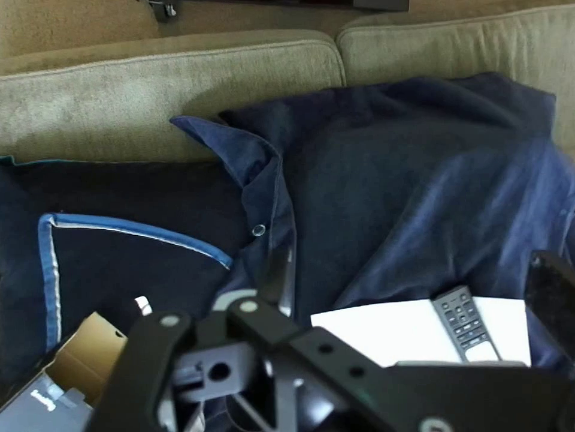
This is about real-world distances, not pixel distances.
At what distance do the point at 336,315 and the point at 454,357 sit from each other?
0.17 m

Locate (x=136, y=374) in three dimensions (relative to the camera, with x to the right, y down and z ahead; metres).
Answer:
(-0.031, 0.032, 0.092)

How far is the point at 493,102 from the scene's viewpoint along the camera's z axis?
2.083 ft

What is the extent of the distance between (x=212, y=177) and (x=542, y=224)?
47.6 centimetres

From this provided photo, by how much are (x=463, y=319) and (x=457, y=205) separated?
14.9cm

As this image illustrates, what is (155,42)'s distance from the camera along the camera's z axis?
730mm

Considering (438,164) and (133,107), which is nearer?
(438,164)

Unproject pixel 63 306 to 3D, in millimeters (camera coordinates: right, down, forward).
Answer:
(-291, 119, 600)

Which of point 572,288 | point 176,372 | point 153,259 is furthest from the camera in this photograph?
point 153,259

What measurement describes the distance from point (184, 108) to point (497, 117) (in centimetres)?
47.1

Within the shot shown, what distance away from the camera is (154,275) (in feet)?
1.99

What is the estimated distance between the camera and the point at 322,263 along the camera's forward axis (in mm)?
604

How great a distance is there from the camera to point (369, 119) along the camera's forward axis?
2.212 feet

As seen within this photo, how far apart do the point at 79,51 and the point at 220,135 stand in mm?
274

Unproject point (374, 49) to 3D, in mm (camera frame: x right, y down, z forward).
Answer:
(151, -287, 751)

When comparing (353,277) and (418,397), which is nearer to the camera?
(418,397)

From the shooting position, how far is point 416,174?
57.8cm

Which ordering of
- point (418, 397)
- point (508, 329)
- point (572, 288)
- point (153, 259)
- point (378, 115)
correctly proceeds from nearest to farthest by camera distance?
1. point (418, 397)
2. point (572, 288)
3. point (508, 329)
4. point (153, 259)
5. point (378, 115)

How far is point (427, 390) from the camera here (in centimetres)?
8.5

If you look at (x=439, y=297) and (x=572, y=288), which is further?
(x=439, y=297)

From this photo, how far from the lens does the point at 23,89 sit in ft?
2.22

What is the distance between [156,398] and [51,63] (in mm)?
734

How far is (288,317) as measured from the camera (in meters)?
0.11
